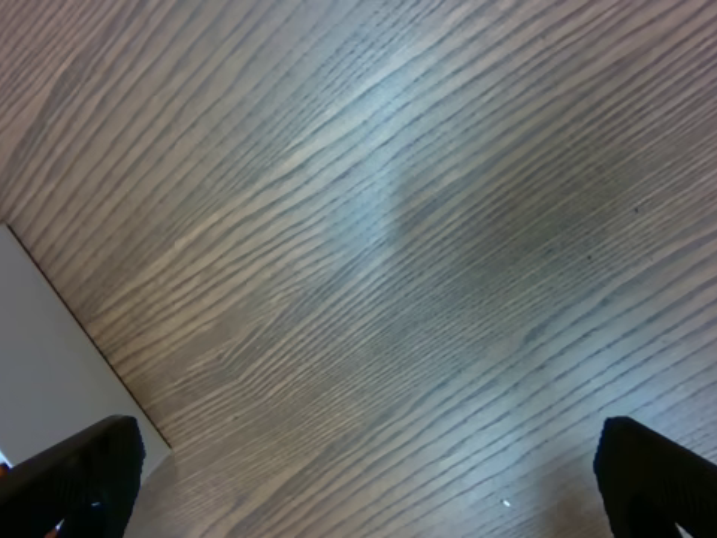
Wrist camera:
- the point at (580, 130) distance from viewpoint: 9.7 in
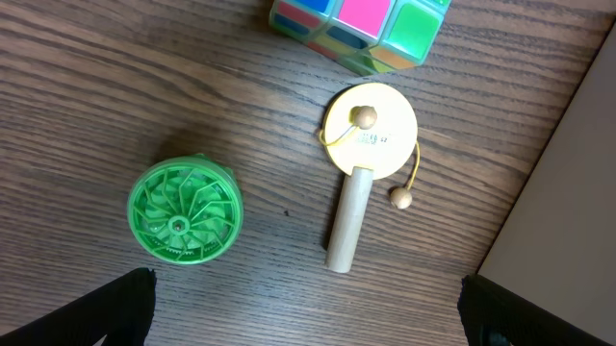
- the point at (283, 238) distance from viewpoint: 7.0 in
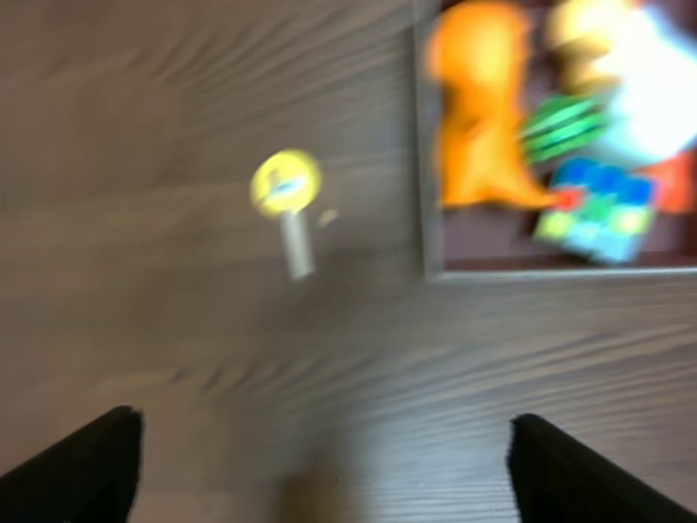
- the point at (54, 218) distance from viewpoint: 16.4 in
